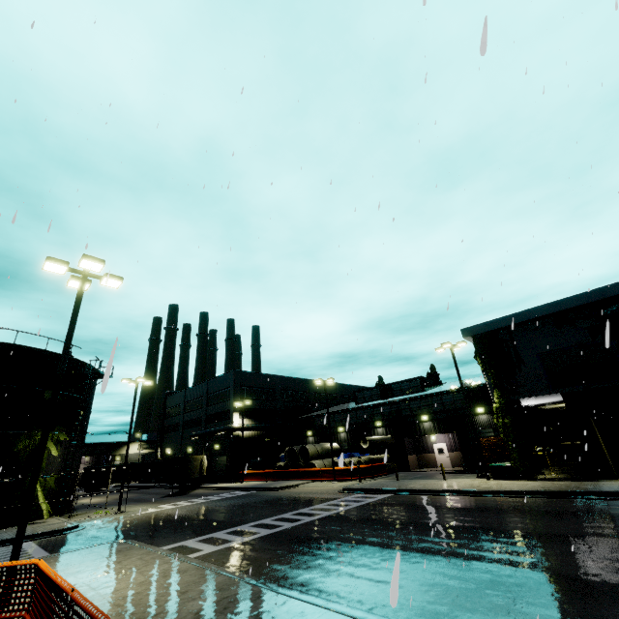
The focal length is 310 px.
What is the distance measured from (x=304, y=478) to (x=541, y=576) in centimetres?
2924

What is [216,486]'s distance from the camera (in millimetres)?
37062

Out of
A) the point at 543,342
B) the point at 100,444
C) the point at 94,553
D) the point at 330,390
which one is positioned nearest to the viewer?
the point at 94,553

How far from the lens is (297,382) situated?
55.5m

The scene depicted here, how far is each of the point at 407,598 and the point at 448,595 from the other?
91 cm

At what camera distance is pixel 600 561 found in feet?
26.2

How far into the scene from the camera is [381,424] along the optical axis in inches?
1508

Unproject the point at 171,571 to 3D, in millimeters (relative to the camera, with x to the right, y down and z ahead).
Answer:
(-4161, 7898, 9344)

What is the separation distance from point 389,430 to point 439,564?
30.2 metres

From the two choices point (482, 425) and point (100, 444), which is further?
point (100, 444)

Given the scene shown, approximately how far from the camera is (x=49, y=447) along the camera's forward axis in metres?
23.0

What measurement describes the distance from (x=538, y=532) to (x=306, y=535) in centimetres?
854

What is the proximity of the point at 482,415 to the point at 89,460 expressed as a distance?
80.2 meters

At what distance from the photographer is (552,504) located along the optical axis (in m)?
14.4

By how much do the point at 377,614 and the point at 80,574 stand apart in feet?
32.2

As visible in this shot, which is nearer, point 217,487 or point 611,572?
point 611,572

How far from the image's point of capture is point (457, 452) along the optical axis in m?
33.5

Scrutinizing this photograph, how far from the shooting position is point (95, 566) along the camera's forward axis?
10.5 m

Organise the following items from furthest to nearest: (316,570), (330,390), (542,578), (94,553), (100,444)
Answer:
(100,444), (330,390), (94,553), (316,570), (542,578)

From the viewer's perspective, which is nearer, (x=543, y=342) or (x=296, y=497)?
(x=543, y=342)

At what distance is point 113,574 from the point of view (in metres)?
9.56

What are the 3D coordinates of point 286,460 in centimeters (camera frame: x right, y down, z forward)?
(-296, 1973, 4034)

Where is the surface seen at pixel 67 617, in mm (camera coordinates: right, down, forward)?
(-4024, 5117, 5141)
